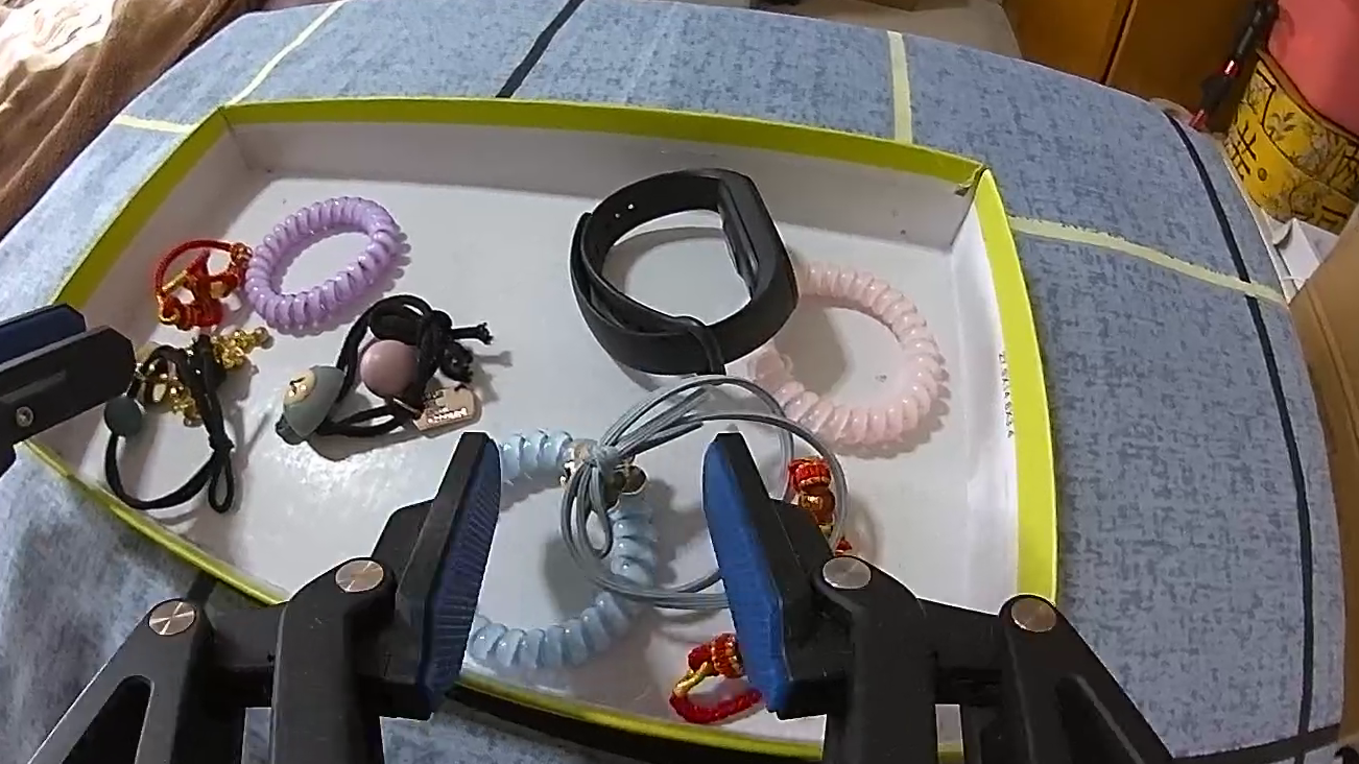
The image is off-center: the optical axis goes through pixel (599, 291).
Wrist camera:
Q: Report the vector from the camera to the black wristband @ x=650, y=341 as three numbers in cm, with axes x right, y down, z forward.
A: [1.2, 1.1, 14.3]
